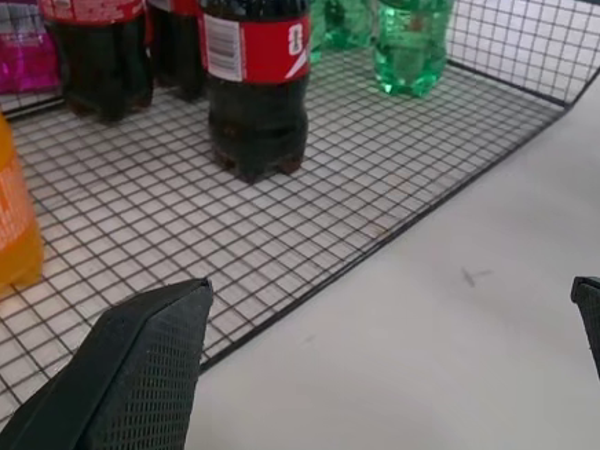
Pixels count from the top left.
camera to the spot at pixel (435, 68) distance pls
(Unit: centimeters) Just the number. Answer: 43.5
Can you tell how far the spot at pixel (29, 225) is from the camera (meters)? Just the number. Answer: 0.243
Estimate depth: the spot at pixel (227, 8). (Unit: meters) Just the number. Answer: 0.275
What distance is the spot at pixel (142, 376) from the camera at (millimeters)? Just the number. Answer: 73
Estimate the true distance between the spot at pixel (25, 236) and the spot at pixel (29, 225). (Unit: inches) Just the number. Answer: 0.2
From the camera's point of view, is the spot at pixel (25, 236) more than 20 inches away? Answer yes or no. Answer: No.
